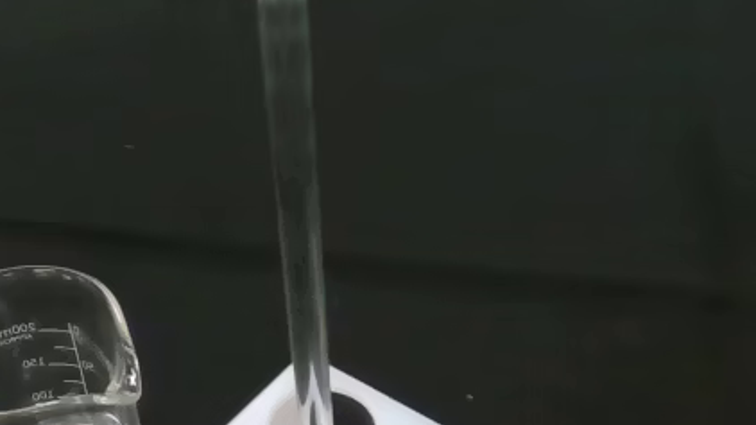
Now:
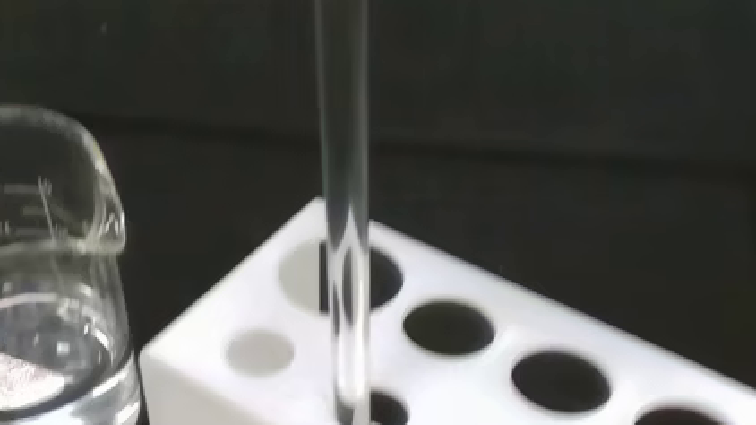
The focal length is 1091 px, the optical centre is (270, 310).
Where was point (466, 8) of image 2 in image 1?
[459, 132]
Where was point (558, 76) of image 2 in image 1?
[539, 201]
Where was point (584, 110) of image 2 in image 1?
[562, 235]
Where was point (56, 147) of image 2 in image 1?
[84, 298]
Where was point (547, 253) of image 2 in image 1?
[521, 376]
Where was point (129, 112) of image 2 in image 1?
[151, 231]
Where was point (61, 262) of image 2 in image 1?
[88, 410]
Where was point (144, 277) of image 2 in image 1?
[160, 392]
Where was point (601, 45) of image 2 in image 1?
[580, 171]
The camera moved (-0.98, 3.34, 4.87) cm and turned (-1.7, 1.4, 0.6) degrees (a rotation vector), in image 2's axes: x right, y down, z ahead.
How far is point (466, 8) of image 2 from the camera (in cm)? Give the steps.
Same point in image 1: (459, 132)
Lens distortion: small
With the camera's turn undone = (459, 132) rotated by (1.7, -1.4, -0.6) degrees = (431, 98)
Disparity in y = 98 - 8 = 90 px
Pixels from centre = 98 - 310 = -212 px
Depth = (focal length × move down - pixels from centre × move ahead) / disparity = (1091 × 3.34 - (-212) × 4.87) / 90 = (3643.94 - (-1032.44)) / 90 = 4676.38 / 90 = 52.0 cm
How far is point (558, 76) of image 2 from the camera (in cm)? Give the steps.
Same point in image 1: (539, 201)
Lens distortion: small
With the camera's turn undone = (539, 201) rotated by (1.7, -1.4, -0.6) degrees = (510, 166)
Disparity in y = 166 - 76 = 90 px
Pixels from centre = 166 - 310 = -144 px
Depth = (focal length × move down - pixels from centre × move ahead) / disparity = (1091 × 3.34 - (-144) × 4.87) / 90 = (3643.94 - (-701.28)) / 90 = 4345.22 / 90 = 48.3 cm
